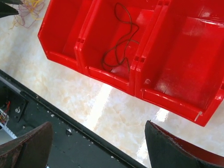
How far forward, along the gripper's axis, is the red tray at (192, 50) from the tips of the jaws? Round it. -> Approximately 18 centimeters.
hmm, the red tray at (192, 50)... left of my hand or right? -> Right.
